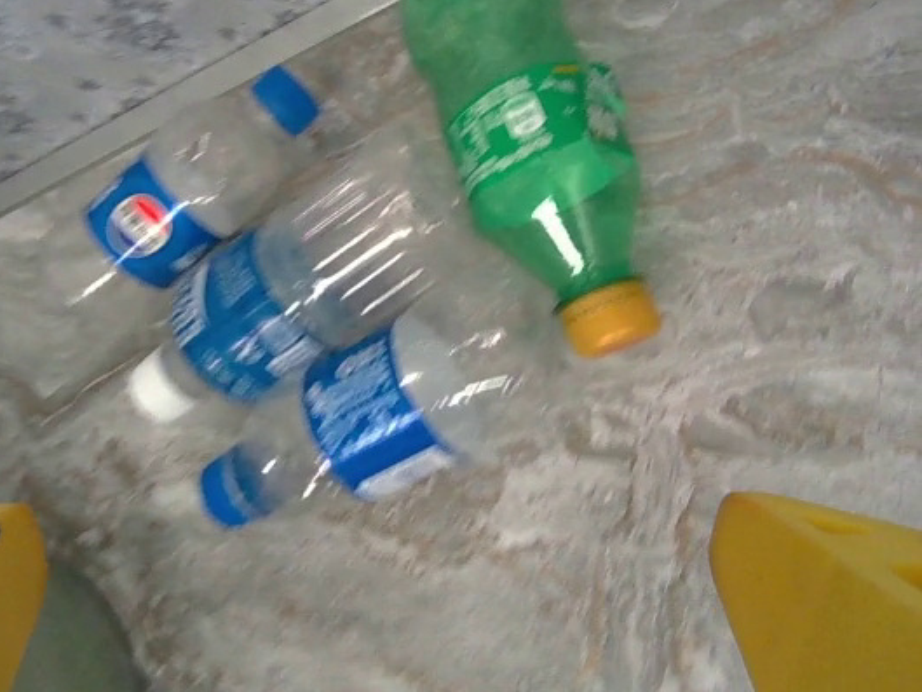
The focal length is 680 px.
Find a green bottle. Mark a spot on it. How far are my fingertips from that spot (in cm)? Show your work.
Where the fingertips would meet: pixel (377, 532), depth ≈ 9.3 cm
Green bottle: pixel (528, 147), depth ≈ 22.0 cm
Ahead = object depth - fingertip depth = 22.0 - 9.3 = 12.7 cm
Right of the fingertips ≈ 5.0 cm
Down from the fingertips ≈ -7.6 cm
Distance = sqrt(ahead^2 + right^2 + down^2) = sqrt(12.7^2 + 5.0^2 + (-7.6)^2) = 15.6 cm
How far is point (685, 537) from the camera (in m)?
0.231
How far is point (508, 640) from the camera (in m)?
0.250
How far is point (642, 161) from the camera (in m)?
0.263
